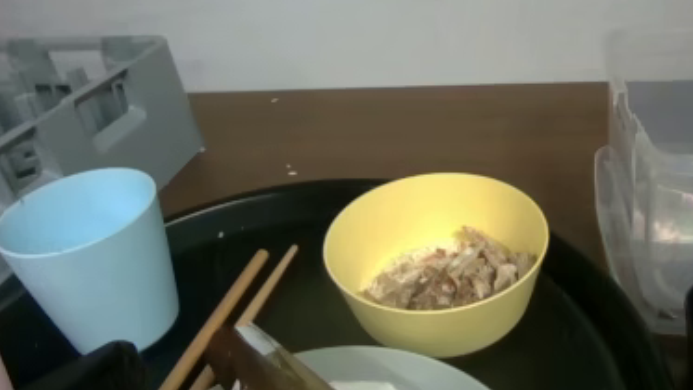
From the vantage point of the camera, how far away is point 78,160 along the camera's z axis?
16.99 inches

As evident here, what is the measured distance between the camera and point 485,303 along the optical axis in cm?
28.1

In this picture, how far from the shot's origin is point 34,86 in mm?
592

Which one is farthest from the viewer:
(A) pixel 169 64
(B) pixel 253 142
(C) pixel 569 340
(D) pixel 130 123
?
(B) pixel 253 142

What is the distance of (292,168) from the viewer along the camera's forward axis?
515 mm

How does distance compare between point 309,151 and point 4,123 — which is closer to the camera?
point 309,151

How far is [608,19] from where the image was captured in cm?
54.1

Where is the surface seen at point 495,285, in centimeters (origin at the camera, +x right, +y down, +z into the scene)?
(8.2, 5.0, 32.8)

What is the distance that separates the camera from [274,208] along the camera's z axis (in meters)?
0.442

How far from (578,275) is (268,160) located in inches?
11.60

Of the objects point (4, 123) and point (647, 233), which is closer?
point (647, 233)

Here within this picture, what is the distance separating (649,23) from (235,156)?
1.331ft

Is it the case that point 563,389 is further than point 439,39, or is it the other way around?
point 439,39

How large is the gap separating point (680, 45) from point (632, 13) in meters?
0.173

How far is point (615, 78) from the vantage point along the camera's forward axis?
0.333 meters

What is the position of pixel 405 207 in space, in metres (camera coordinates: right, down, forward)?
(0.038, 0.007, 0.376)

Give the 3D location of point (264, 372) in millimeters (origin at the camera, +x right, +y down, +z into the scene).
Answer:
(-34, 76, 272)

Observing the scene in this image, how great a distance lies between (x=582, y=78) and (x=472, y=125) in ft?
0.467

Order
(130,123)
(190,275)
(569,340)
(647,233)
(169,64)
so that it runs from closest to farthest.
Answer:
(647,233), (569,340), (190,275), (130,123), (169,64)

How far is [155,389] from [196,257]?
0.355 ft

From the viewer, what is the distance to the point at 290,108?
62.2 centimetres

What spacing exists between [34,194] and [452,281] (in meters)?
0.232

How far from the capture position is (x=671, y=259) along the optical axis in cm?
28.0
